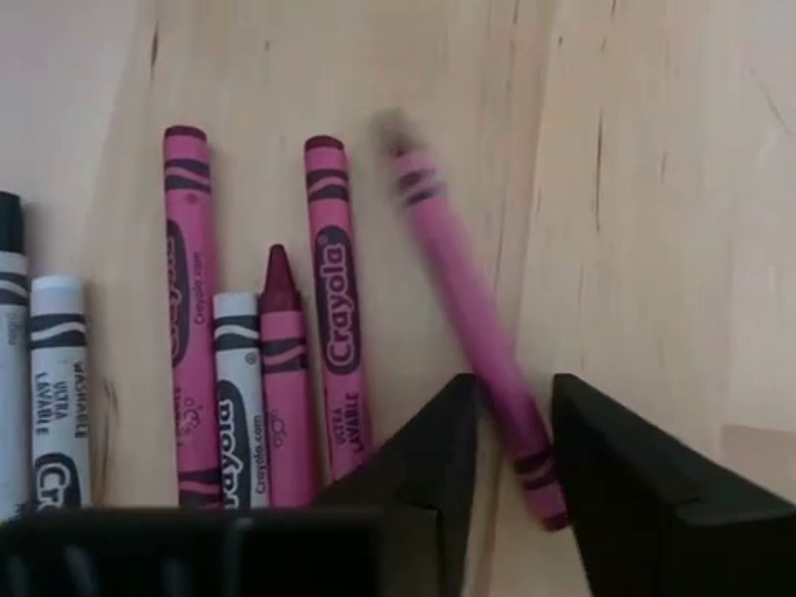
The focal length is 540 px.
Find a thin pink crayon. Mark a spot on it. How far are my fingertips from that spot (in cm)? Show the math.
Where the fingertips would meet: pixel (522, 393), depth ≈ 10.9 cm
Thin pink crayon: pixel (436, 231), depth ≈ 10.8 cm
Ahead = object depth - fingertip depth = 10.8 - 10.9 = -0.1 cm
Right of the fingertips ≈ -1.7 cm
Down from the fingertips ≈ -3.3 cm
Distance = sqrt(ahead^2 + right^2 + down^2) = sqrt((-0.1)^2 + (-1.7)^2 + (-3.3)^2) = 3.7 cm
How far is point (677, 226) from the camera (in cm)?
11.8
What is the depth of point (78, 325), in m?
0.096
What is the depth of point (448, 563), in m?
0.068
